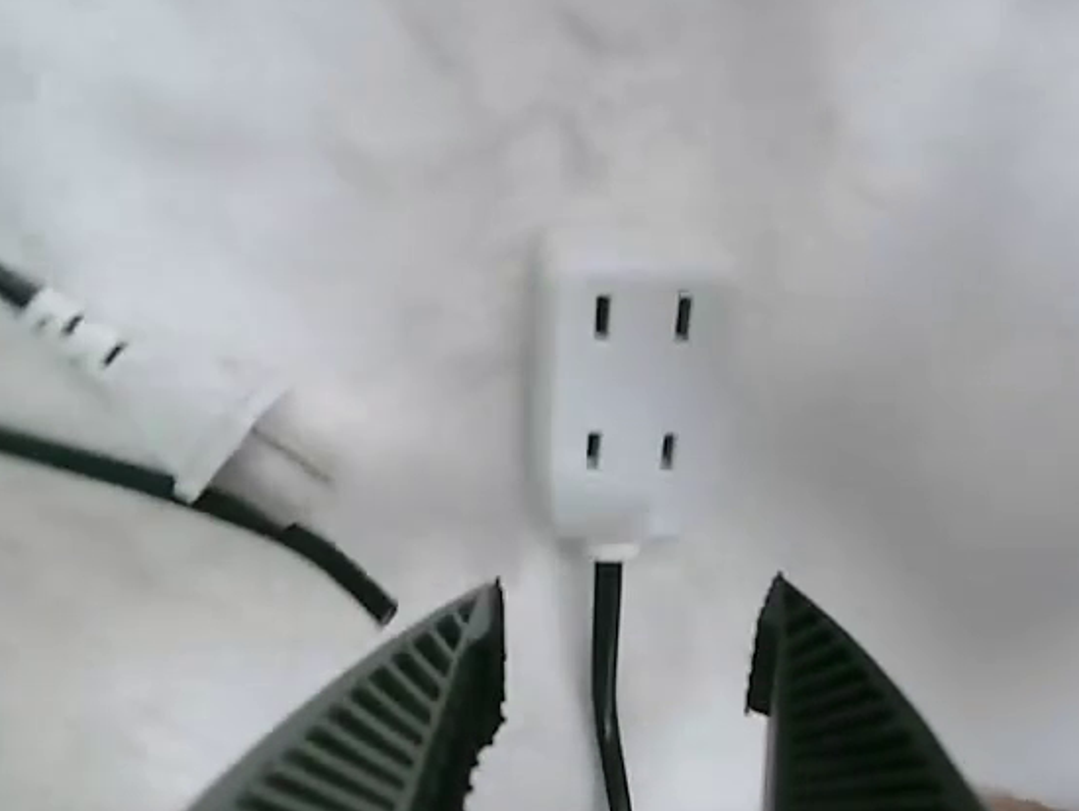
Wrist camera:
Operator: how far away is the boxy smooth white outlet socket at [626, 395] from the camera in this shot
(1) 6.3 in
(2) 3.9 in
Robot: 1
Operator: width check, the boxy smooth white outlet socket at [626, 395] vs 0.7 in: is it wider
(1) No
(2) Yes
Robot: 2
